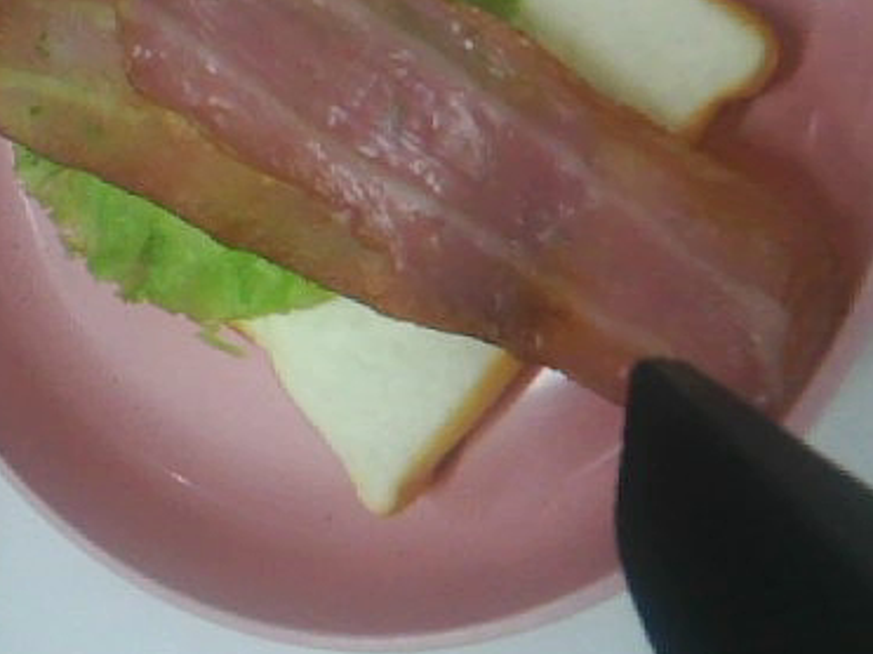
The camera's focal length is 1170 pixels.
**If this image were rotated a full 360 degrees, on which side of the bacon at (544,224) would the bread slice at (394,389) be, right or left?**
left

**With x increasing rightward in the image, would sorting the list [the bacon at (544,224), the bread slice at (394,389)] by descending x leave it unchanged?**
yes

